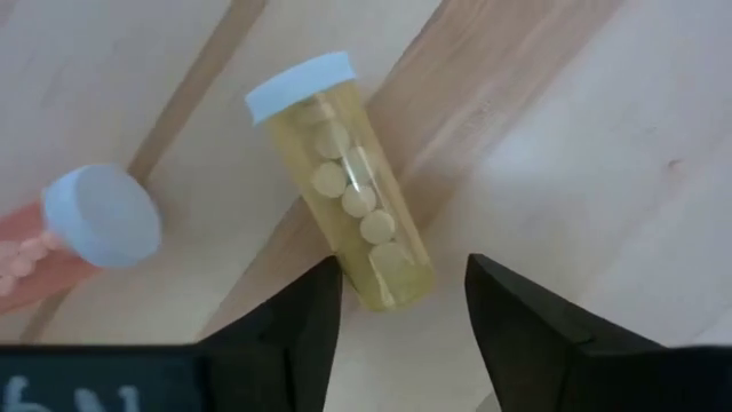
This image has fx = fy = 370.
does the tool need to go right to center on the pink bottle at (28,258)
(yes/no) No.
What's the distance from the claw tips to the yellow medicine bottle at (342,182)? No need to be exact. 4 centimetres in a straight line.
